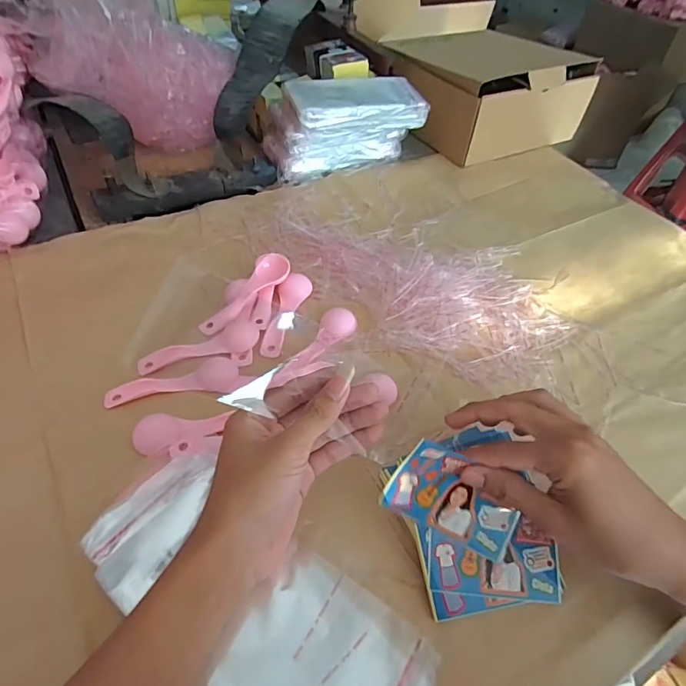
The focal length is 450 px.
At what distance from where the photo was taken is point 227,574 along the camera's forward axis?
241 mm

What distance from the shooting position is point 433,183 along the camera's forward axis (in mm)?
667

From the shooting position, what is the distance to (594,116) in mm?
2271

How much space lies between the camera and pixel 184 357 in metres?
0.422

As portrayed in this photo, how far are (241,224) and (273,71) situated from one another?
257 mm

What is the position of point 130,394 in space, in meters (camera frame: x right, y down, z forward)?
(-0.185, 0.045, 0.395)

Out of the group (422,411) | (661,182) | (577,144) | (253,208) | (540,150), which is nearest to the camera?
(422,411)

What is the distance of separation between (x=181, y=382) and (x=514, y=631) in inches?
12.43

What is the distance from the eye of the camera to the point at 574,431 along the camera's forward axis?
288mm

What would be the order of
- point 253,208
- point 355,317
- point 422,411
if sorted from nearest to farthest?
point 422,411 < point 355,317 < point 253,208

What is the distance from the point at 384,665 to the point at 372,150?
638 millimetres

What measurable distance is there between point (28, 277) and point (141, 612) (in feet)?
1.336

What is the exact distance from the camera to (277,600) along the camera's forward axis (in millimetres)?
273

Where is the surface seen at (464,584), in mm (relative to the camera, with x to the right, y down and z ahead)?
(81, 162, 304)

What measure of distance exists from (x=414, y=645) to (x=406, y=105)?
62.3cm

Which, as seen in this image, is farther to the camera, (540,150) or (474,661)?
(540,150)

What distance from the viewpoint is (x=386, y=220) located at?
1.957 feet

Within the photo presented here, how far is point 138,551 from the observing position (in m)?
0.289

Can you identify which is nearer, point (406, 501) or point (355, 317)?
point (406, 501)

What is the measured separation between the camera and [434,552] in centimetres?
31.0

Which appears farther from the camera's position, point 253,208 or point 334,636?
point 253,208

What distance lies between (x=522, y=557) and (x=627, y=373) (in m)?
0.229

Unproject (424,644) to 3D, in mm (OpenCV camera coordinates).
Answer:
(46, 168, 253)
